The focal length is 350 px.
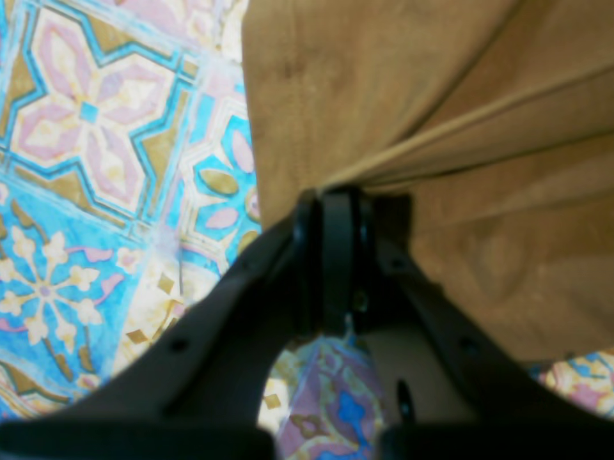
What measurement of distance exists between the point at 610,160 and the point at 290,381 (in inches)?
6.44

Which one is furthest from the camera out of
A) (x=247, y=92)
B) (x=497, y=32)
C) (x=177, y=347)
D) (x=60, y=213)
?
(x=60, y=213)

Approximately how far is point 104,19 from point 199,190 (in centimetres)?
8.2

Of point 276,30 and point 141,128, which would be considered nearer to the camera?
point 276,30

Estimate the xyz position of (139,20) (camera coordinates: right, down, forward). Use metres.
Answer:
(-0.070, -0.089, 0.153)

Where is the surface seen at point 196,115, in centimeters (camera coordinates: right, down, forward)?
(-4.8, -5.0, 15.6)

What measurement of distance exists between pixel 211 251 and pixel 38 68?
11.2 centimetres

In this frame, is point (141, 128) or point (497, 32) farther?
point (141, 128)

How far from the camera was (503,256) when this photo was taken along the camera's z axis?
0.421 feet

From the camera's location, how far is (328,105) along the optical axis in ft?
0.426

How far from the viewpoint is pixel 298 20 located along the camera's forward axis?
5.04 inches

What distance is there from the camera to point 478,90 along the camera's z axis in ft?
0.393

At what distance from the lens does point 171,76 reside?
0.507 ft

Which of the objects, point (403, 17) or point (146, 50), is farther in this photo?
point (146, 50)

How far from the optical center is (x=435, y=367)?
63 mm

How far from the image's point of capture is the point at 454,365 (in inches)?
2.24

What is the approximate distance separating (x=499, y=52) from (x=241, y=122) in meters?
0.103

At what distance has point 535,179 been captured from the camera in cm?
12.2

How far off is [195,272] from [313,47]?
0.363 ft

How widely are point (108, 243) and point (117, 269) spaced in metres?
0.013

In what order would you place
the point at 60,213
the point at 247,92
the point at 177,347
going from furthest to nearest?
the point at 60,213
the point at 247,92
the point at 177,347

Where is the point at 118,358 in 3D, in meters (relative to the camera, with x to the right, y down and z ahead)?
(-0.096, 0.066, 0.183)

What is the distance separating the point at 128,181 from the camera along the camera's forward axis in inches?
6.55
